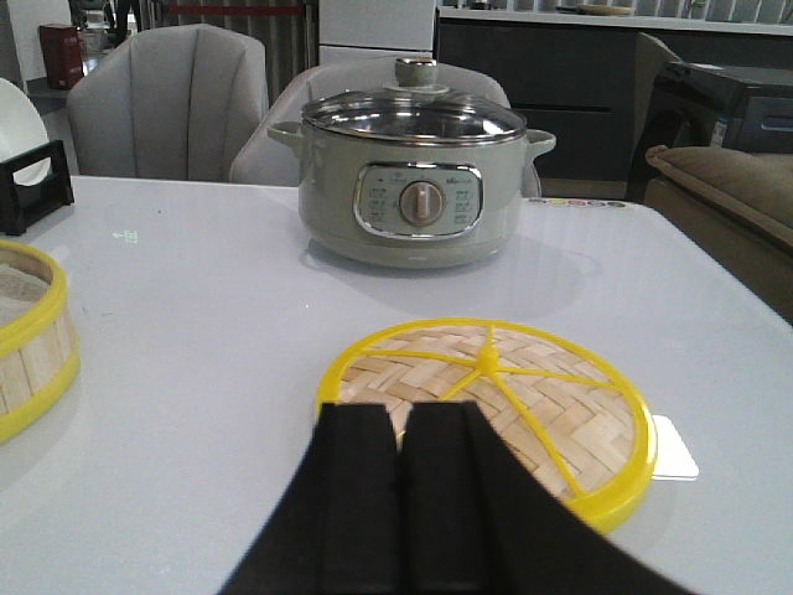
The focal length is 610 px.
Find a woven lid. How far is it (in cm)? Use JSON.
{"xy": [574, 420], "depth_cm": 37.2}
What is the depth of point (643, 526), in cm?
33.9
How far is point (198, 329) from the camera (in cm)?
50.7
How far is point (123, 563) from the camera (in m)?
0.301
